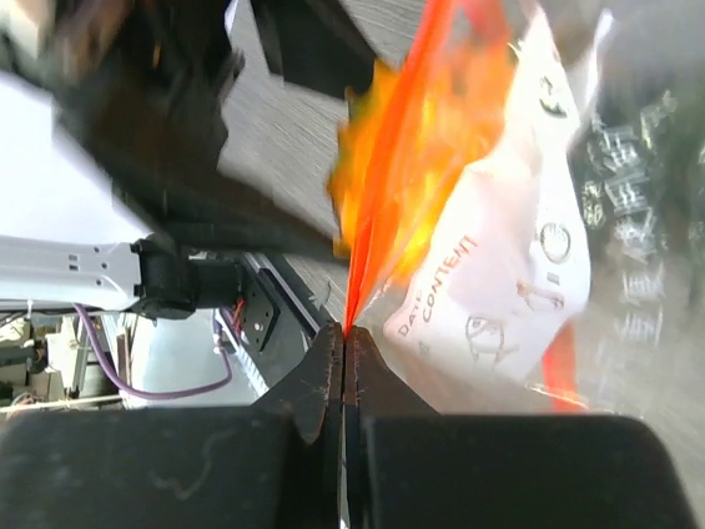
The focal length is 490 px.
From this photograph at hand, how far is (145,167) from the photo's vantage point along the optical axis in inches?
5.52

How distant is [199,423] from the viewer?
35 millimetres

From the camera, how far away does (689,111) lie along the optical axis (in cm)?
24.9

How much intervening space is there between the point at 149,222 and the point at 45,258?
0.35 m

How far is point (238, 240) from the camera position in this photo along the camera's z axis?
0.20m

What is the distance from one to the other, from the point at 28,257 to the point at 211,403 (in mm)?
338

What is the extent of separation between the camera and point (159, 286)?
1.744ft

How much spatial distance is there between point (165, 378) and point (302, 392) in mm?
857

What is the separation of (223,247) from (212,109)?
0.06 meters

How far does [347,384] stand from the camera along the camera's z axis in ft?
0.31

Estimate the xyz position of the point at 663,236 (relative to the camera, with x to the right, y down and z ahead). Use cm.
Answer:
(16.3, -1.5, 25.3)

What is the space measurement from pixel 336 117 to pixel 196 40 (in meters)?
0.32

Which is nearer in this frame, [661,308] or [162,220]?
[162,220]

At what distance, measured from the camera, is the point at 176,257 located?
55.5 centimetres

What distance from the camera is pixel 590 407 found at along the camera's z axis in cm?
28.3

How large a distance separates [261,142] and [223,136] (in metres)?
0.40

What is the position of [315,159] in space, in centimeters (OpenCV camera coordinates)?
(-3.9, -11.0, 51.3)

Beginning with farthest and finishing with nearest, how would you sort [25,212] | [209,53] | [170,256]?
[25,212], [170,256], [209,53]

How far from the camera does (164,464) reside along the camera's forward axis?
3.2 cm

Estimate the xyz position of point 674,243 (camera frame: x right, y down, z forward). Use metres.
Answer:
(0.167, -0.011, 0.250)

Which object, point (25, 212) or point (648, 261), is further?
point (25, 212)

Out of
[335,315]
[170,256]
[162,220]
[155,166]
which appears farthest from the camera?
[170,256]

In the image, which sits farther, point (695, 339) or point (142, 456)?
point (695, 339)
